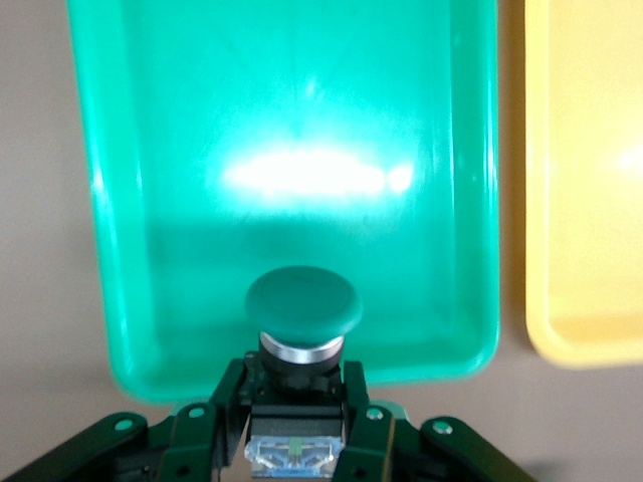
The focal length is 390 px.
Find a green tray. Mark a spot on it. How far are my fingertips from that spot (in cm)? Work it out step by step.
Where the fingertips would meet: pixel (298, 384), depth ≈ 16.4 cm
Green tray: pixel (266, 135), depth ≈ 25.7 cm
Ahead = object depth − fingertip depth = 25.7 − 16.4 = 9.3 cm
Right of the fingertips ≈ -2.7 cm
Down from the fingertips ≈ -13.1 cm
Straight-line distance = √(ahead² + right² + down²) = √(9.3² + (-2.7)² + (-13.1)²) = 16.3 cm
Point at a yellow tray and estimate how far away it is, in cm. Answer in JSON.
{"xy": [584, 44], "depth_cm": 26.4}
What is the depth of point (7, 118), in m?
0.24
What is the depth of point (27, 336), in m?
0.26
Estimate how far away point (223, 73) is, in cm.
25.1
